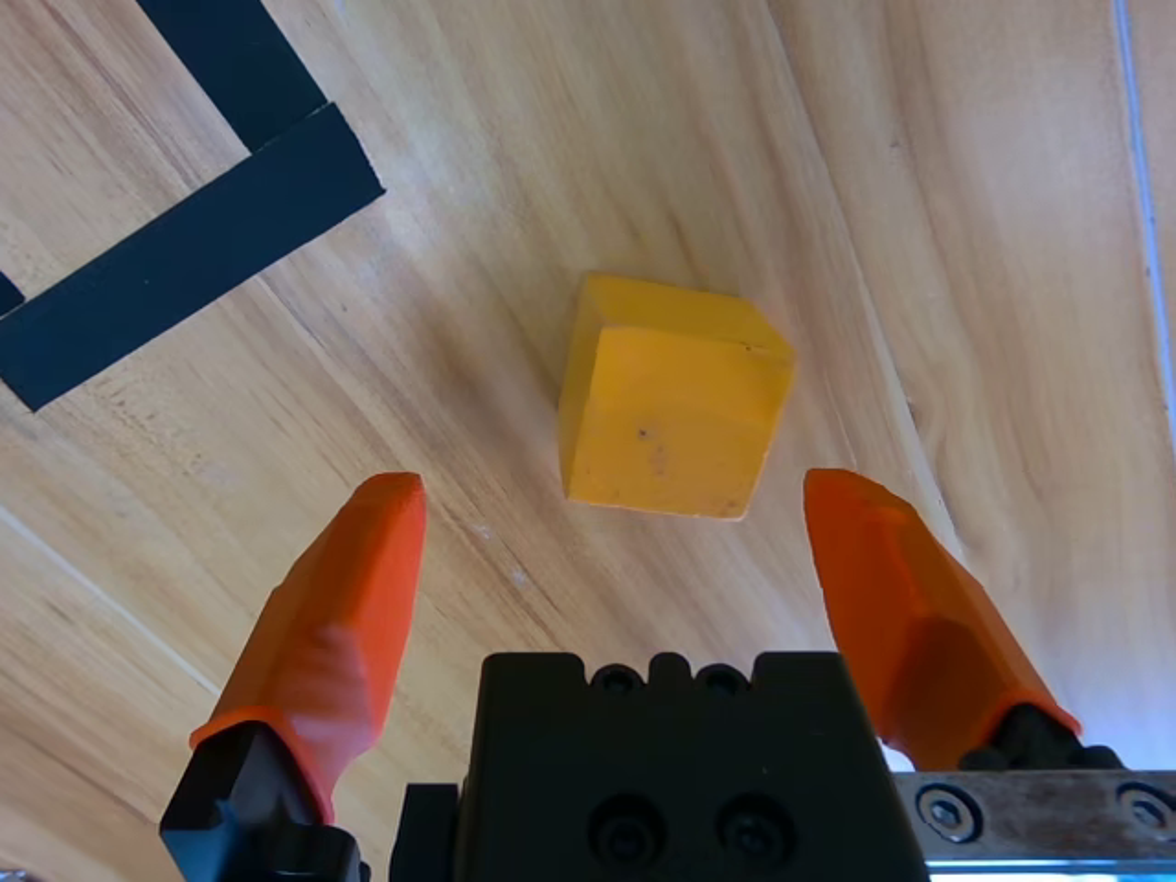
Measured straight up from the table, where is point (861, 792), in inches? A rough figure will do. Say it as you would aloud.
Five inches.

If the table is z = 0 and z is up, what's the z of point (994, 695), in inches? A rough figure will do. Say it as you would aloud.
Four inches.

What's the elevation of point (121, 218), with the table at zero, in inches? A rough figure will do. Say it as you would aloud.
Zero inches.

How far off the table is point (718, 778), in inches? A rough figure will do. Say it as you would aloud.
Five inches.

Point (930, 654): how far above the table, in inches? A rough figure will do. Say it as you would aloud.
Four inches.

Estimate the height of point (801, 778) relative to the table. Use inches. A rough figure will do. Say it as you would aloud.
Five inches.

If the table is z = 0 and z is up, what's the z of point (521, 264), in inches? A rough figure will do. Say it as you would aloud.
Zero inches.

